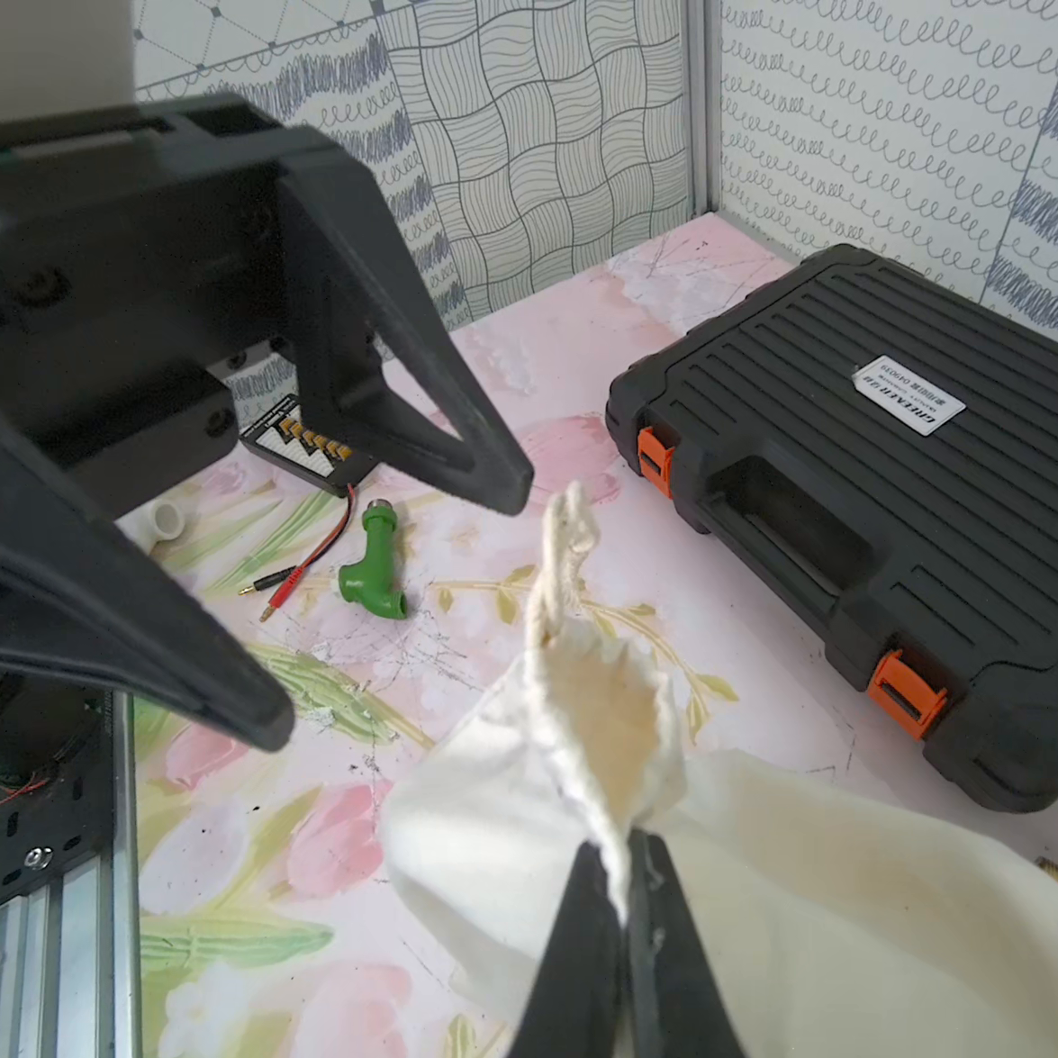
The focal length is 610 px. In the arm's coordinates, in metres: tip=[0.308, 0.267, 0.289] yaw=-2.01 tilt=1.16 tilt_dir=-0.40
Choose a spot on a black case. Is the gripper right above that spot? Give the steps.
Black case: at (1034, 546)
Going straight down, the gripper lands at: (665, 1009)
Offset right in the image ≈ 0.219 m
Offset up in the image ≈ 0.192 m
Image right, in the arm's axes = (cos(yaw), sin(yaw)) = (cos(-2.01), sin(-2.01)) = (-0.425, -0.905)
Image up, in the arm's axes = (-sin(yaw), cos(yaw)) = (0.905, -0.425)
Move = offset right × image right + offset up × image up = 0.219 × (-0.425, -0.905) + 0.192 × (0.905, -0.425) = (0.081, -0.280) m
New position = tip + move = (0.308, 0.267) + (0.081, -0.280) = (0.389, -0.013) m
Length of the move = √(0.081² + (-0.280)²) = 0.291 m
Lined up (within 0.02 m)? 0.291 ≥ 0.02, so no
